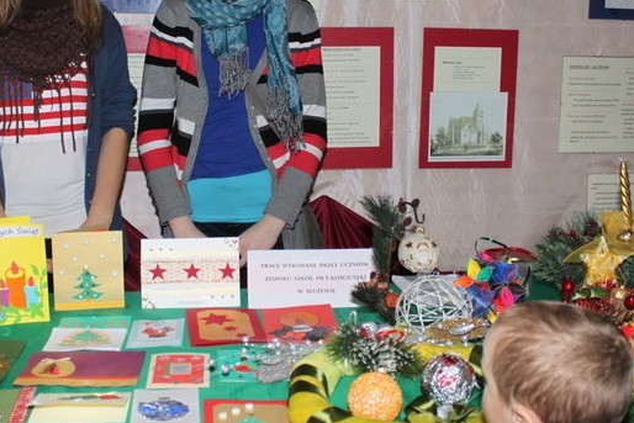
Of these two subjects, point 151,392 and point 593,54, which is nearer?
point 151,392

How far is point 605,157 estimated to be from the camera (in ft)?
11.1

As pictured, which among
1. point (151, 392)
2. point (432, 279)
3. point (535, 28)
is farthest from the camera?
point (535, 28)

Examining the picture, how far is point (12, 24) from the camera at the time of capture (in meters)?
2.08

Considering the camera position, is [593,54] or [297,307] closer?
[297,307]

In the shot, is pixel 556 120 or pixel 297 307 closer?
pixel 297 307

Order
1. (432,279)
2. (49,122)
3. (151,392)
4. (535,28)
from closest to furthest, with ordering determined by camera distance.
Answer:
1. (151,392)
2. (432,279)
3. (49,122)
4. (535,28)

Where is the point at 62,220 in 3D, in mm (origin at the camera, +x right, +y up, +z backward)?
(-778, -27, -2189)

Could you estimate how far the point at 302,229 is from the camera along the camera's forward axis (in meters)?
2.36

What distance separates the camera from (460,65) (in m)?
3.13

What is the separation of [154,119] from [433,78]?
1393 mm

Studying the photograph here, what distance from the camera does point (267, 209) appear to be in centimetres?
221

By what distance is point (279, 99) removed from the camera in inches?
87.4

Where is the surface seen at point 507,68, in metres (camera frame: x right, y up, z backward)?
(0.82, 0.62, -3.18)

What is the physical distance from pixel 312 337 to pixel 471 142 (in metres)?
1.82

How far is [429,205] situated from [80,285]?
1.83m

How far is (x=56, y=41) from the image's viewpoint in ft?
6.89

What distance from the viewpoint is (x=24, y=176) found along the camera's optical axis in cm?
213

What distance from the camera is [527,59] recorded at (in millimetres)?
3199

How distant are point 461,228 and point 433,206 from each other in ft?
0.56

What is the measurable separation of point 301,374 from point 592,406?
1.81 ft

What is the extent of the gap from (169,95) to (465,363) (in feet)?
4.21

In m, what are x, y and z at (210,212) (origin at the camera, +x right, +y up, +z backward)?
(-0.34, 0.00, -2.27)
